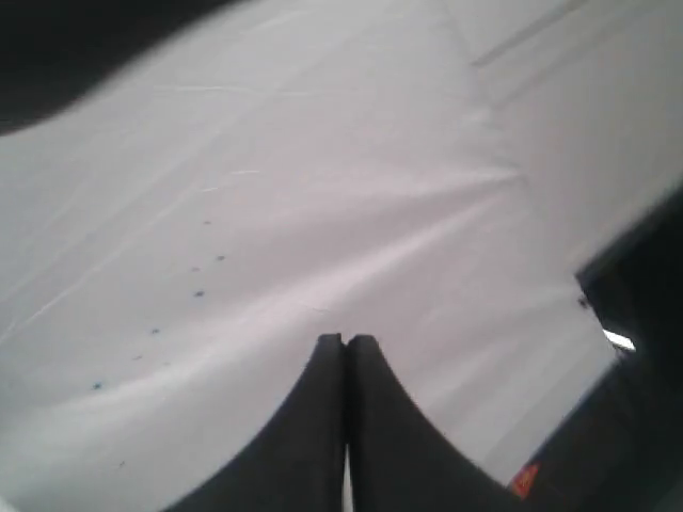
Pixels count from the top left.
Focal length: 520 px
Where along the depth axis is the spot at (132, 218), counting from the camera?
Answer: Around 52.2 cm
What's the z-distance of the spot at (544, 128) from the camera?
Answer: Around 65.1 cm
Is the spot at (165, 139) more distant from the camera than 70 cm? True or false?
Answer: False
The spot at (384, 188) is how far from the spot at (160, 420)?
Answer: Around 33.6 cm
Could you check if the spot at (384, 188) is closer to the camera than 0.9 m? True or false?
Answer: True
